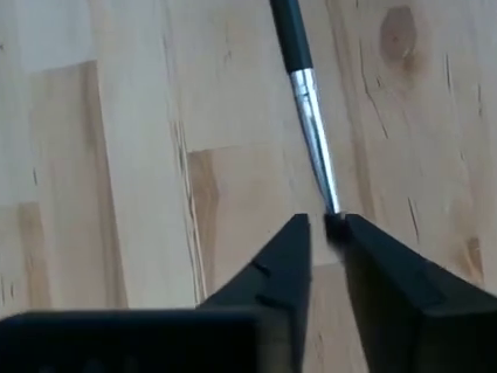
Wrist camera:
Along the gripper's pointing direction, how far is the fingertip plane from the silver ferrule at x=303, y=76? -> roughly 0.006 m
